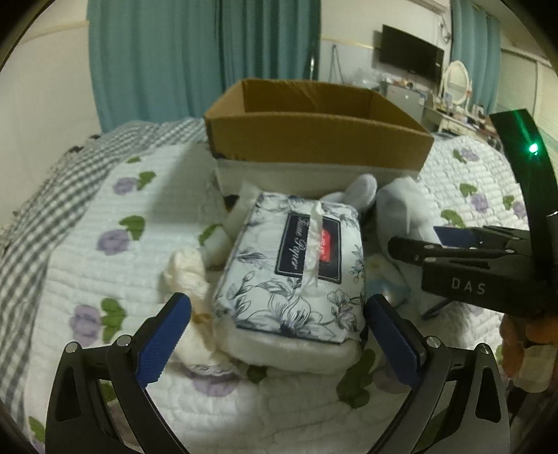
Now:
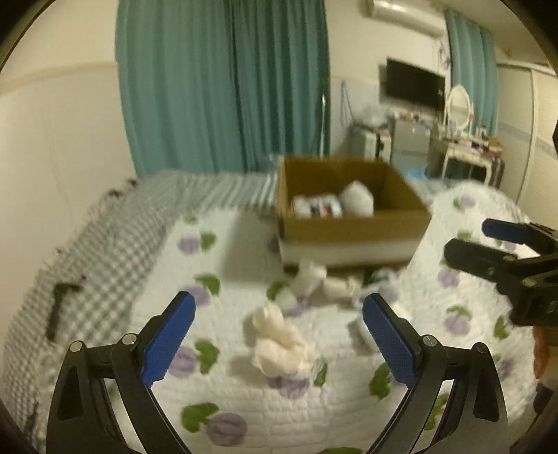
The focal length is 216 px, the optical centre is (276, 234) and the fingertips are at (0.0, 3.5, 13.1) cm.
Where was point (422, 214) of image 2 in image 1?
[422, 133]
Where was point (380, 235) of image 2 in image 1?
[360, 153]
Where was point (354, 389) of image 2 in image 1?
[312, 393]
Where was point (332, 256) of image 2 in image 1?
[288, 181]
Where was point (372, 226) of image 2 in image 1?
[348, 135]
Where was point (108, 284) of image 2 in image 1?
[34, 233]
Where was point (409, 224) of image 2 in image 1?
[404, 140]
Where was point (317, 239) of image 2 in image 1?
[266, 157]
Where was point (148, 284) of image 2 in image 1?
[72, 232]
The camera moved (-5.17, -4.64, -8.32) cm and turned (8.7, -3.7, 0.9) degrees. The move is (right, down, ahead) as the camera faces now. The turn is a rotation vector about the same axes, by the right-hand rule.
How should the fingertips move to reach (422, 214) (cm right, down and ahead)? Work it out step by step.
Match in image 1: (422, 133)
Lens distortion: too large to triangulate
Depth ≈ 24.0 cm
Right of the camera ≈ 19.6 cm
Down from the camera ≈ -2.7 cm
Offset = (right, down, depth) - fingertips = (19.6, -2.7, 24.0) - (0.0, 3.5, 13.1) = (19.6, -6.2, 10.9) cm
Between the fingers? no
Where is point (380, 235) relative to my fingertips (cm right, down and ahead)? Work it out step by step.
Match in image 1: (360, 153)
Lens distortion: too large to triangulate
Depth ≈ 25.9 cm
Right of the camera ≈ 13.6 cm
Down from the camera ≈ 0.1 cm
Offset = (right, down, depth) - fingertips = (13.6, 0.1, 25.9) - (0.0, 3.5, 13.1) = (13.6, -3.4, 12.8) cm
Between the fingers? no
